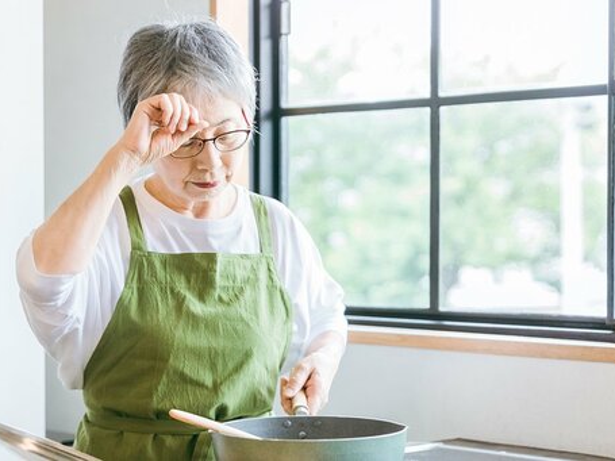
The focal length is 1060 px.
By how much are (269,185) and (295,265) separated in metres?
1.34

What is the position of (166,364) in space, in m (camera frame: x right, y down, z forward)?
(-0.20, 0.19, 1.53)

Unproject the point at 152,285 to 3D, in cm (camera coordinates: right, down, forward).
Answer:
(-23, 8, 158)

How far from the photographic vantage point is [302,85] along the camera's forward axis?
10.0 feet

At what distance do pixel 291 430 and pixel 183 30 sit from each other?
62cm

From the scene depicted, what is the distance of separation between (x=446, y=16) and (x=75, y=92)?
3.69ft

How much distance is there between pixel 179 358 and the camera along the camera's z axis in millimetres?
1541

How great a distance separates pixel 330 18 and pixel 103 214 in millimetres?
1776

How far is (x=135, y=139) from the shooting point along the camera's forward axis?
1346 mm

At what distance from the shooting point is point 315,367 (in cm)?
161

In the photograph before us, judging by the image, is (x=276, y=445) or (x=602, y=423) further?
(x=602, y=423)

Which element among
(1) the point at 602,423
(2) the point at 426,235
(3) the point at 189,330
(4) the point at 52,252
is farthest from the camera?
(2) the point at 426,235

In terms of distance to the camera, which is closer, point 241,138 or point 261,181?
point 241,138

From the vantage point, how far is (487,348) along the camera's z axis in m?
2.49

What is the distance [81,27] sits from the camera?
10.2ft

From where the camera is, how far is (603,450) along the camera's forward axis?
2.33 m

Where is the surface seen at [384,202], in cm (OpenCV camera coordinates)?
(21, -8, 291)

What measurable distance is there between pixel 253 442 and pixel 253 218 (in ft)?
2.14

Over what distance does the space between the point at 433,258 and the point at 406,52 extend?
56 cm

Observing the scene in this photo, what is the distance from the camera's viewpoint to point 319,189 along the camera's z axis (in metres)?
3.03

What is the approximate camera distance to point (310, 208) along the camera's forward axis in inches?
120

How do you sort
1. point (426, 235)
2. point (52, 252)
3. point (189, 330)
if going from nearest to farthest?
point (52, 252) → point (189, 330) → point (426, 235)

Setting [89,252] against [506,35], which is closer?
[89,252]
